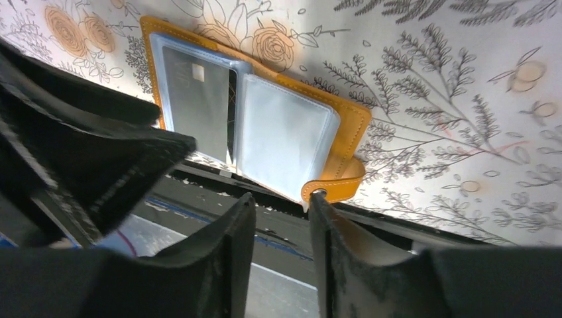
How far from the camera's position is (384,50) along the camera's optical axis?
138mm

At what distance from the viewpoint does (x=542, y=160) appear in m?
0.139

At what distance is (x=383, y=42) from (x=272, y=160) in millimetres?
106

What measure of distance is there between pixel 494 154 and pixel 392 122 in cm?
5.3

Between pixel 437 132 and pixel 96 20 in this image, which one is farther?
pixel 96 20

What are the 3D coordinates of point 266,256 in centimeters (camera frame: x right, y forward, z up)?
(-2.0, 33.1, -10.8)

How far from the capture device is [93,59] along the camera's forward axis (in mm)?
238

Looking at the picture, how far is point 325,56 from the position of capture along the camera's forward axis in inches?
6.00

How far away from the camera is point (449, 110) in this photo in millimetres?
143

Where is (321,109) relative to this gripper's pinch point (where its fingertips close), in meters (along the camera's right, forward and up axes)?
(0.022, 0.017, 0.049)

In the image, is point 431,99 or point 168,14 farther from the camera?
point 168,14

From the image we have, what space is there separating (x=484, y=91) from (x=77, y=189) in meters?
0.195

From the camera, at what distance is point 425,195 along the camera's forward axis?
0.183 m

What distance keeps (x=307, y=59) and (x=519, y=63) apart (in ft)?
0.313

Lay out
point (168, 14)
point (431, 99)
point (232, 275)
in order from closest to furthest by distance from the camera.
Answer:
1. point (232, 275)
2. point (431, 99)
3. point (168, 14)

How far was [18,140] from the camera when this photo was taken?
0.343ft

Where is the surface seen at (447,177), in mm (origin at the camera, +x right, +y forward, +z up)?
(96, 168, -9)

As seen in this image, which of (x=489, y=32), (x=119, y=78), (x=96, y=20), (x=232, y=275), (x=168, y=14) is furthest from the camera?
(x=119, y=78)

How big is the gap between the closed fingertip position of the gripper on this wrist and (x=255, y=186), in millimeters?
116

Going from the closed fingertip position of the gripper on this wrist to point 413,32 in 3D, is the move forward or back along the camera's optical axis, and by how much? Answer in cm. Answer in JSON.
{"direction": "back", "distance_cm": 2.2}

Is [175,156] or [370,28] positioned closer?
[370,28]

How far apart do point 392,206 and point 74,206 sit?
187 millimetres

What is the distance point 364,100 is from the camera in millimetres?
159

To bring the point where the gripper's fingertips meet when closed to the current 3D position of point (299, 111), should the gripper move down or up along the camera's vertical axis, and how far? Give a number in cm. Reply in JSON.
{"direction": "up", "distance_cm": 4.9}

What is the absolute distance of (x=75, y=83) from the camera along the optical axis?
15.8cm

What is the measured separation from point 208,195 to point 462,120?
24.0cm

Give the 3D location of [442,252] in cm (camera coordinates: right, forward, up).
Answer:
(1.9, 3.3, -1.1)
